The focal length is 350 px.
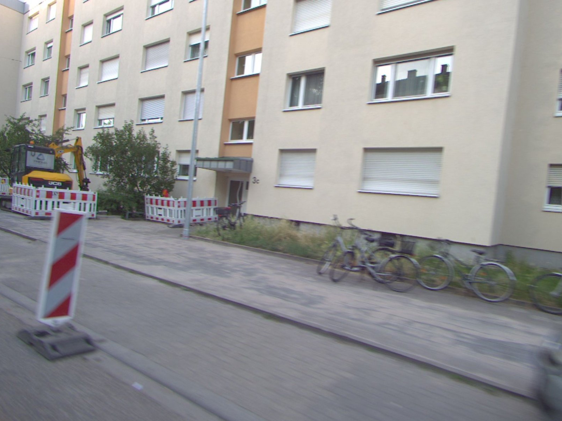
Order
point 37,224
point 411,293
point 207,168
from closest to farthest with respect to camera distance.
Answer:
point 411,293 < point 37,224 < point 207,168

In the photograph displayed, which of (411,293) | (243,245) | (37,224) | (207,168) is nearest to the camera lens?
(411,293)

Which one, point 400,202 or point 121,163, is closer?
point 400,202

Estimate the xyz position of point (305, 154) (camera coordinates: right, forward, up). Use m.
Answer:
(0.92, 12.74, 1.98)

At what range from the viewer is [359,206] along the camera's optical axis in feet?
36.5

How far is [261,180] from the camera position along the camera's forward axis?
45.1ft

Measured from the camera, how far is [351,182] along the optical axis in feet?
37.1

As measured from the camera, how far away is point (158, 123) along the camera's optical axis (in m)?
18.2

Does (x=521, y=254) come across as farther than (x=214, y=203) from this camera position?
No

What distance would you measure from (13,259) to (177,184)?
34.3ft

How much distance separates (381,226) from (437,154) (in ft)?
8.51

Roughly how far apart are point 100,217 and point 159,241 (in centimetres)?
578

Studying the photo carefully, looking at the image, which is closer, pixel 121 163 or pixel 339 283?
pixel 339 283

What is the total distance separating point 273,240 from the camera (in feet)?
34.4

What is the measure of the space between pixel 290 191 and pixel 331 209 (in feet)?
6.06

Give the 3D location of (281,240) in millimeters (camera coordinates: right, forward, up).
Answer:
(33, 10791, -899)

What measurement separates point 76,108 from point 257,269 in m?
22.8

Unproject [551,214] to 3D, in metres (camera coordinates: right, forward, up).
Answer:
(8.15, 10.06, -0.13)

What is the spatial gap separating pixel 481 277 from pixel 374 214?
4595 mm

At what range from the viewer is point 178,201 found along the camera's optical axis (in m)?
16.8

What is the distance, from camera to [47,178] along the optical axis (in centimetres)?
1383

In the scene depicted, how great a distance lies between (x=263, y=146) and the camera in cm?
1378

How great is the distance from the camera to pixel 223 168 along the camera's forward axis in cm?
1365
